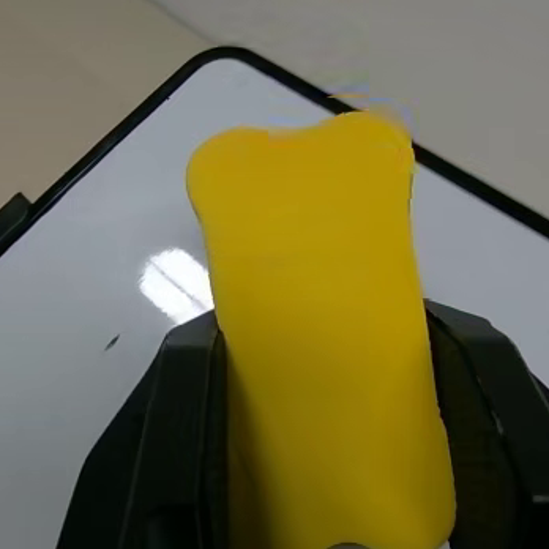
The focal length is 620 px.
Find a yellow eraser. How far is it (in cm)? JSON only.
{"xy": [339, 456], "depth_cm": 8.1}
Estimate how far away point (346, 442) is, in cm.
8.1
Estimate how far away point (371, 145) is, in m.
0.10
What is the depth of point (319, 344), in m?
0.09
